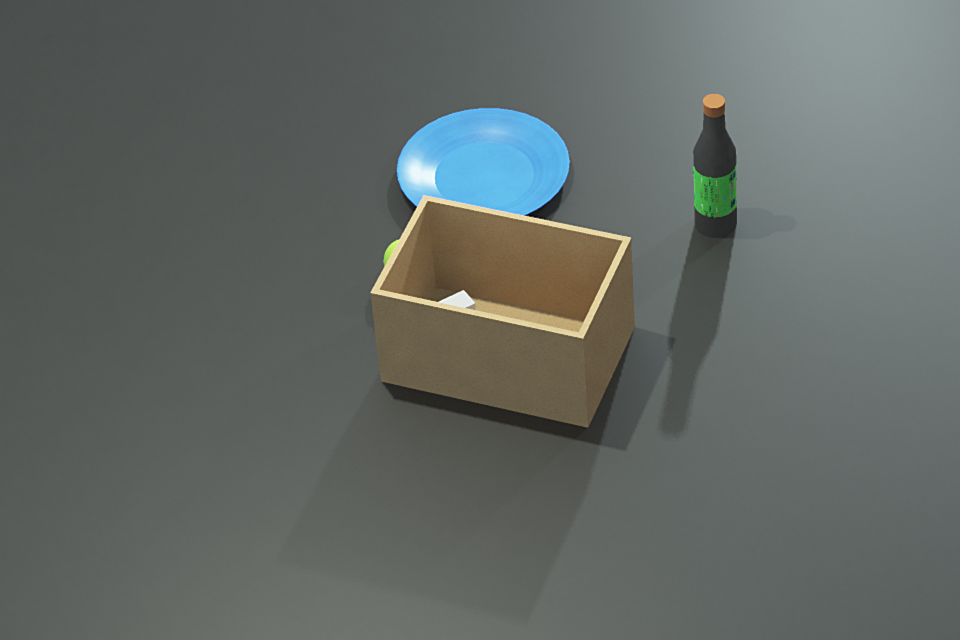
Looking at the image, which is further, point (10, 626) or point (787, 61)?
point (787, 61)

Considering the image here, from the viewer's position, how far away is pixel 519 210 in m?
4.70

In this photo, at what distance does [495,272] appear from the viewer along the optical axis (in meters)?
4.55

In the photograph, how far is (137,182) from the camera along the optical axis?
15.803ft

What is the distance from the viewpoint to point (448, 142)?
482.4cm

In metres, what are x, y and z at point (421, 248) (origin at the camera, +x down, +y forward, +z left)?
(-0.098, 4.516, 0.081)

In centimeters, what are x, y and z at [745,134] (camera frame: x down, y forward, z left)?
(-27.2, 480.9, -38.9)

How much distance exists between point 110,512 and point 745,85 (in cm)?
119.7

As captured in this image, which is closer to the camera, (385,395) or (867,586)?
(867,586)

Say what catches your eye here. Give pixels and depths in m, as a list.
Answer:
- bottle (715, 173): 4.570 m

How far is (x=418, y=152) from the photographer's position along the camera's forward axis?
4801 mm

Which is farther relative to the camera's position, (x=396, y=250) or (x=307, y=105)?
(x=307, y=105)

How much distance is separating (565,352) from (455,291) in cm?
33.1

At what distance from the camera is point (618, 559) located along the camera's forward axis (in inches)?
166.96

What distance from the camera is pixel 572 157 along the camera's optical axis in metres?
4.80

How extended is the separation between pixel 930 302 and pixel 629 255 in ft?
1.44

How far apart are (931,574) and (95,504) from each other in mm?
1105

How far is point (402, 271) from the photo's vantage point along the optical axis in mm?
4458
